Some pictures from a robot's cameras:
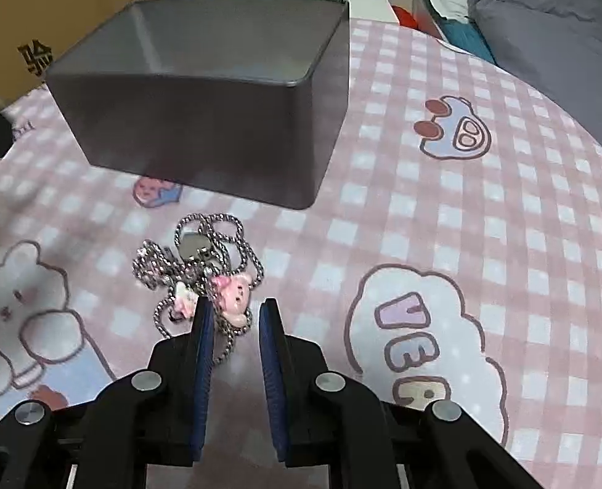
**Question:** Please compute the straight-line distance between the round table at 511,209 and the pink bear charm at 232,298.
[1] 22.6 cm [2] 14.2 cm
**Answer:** 2

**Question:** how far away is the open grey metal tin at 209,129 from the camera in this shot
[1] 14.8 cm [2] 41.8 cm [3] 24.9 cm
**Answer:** 1

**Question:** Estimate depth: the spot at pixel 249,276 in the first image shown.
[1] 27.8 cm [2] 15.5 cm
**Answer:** 2

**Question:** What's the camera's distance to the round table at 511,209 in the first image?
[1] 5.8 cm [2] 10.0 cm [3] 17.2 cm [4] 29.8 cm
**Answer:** 3

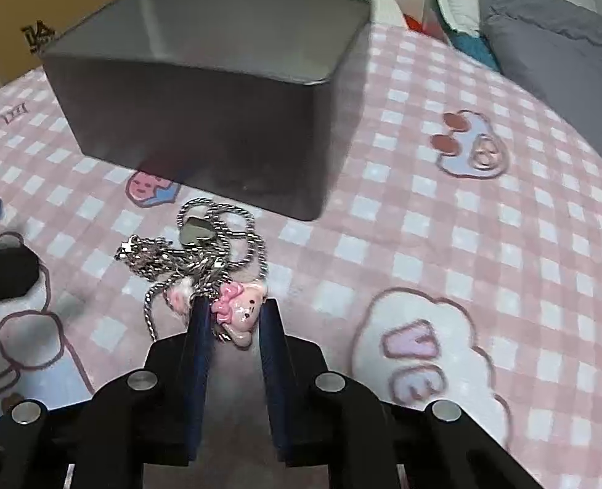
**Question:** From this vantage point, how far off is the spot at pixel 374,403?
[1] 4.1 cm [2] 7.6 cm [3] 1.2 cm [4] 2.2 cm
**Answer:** 2

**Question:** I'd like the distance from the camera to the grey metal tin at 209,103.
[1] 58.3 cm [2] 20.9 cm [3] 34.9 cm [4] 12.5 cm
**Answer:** 4

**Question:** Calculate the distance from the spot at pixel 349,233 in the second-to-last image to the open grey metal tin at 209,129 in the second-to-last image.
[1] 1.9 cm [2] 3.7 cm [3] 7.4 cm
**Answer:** 3

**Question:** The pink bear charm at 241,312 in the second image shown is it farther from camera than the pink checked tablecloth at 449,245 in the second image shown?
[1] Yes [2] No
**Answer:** 2

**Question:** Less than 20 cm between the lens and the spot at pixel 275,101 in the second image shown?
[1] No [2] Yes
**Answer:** 2

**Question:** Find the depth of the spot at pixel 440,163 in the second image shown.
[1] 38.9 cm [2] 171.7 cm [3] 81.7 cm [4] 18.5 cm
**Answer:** 4

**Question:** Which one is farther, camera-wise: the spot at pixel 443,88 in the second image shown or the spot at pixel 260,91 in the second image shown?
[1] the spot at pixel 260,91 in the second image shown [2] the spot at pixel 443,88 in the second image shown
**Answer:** 2

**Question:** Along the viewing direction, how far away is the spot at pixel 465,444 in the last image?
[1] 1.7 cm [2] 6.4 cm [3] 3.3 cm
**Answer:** 2

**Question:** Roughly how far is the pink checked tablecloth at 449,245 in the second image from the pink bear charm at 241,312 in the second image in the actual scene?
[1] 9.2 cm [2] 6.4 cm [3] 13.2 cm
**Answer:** 1

